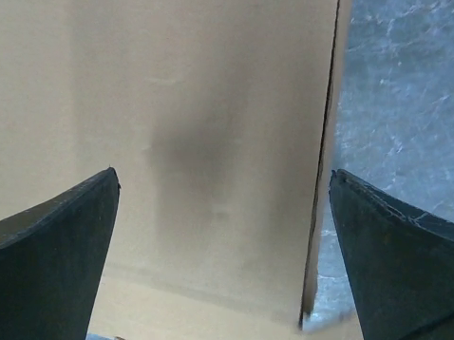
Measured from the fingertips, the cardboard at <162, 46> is 14 cm away.
